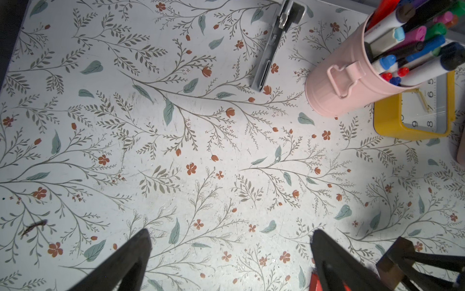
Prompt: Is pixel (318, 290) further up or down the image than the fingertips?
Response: Down.

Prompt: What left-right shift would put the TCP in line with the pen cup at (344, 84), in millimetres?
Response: 143 mm to the right.

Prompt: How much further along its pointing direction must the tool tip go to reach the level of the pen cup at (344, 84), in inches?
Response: Around 6.1 in.

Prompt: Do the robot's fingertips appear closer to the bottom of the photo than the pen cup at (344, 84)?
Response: Yes.

